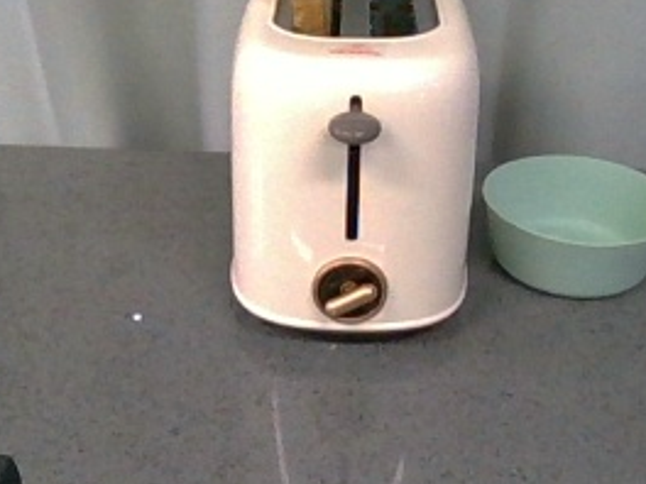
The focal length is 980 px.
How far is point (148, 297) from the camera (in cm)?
59.2
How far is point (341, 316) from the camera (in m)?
0.518
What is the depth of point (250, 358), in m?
0.538
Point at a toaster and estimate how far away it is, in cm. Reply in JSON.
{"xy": [356, 121], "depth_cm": 45.3}
